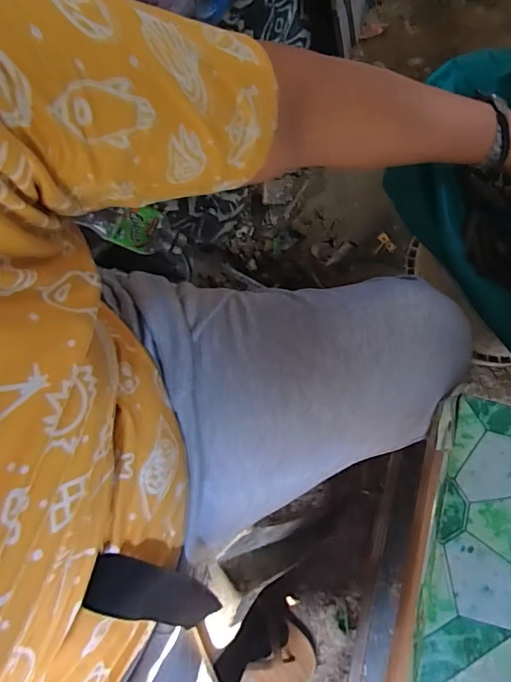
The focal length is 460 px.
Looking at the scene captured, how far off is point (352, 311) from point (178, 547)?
22.8cm

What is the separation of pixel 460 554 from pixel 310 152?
290mm

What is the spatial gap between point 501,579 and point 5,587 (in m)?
0.265

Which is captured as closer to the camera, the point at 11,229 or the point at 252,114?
the point at 11,229

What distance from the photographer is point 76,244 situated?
0.955 feet

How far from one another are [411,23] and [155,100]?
108.4 centimetres

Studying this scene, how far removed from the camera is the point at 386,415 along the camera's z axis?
15.91 inches

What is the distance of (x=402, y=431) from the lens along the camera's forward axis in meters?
0.431

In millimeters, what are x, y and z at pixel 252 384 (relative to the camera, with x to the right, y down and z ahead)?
(7, 29, 414)

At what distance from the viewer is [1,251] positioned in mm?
220

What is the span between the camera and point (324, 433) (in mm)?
412

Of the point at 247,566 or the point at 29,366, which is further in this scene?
the point at 247,566

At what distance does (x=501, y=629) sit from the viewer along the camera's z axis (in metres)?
0.289

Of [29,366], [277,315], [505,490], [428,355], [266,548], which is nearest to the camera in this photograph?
[29,366]

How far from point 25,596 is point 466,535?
0.242 meters

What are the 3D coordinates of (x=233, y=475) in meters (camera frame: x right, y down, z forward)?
(-0.007, 0.105, 0.432)

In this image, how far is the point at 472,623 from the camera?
11.56 inches

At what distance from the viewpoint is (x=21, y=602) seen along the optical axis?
0.278 metres

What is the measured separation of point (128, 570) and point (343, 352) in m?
0.211

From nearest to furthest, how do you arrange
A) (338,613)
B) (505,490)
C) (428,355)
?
(505,490)
(428,355)
(338,613)

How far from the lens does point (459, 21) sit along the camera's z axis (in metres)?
0.896

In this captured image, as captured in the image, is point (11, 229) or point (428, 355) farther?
point (428, 355)

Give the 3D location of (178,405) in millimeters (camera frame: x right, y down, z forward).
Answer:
(-53, 44, 419)
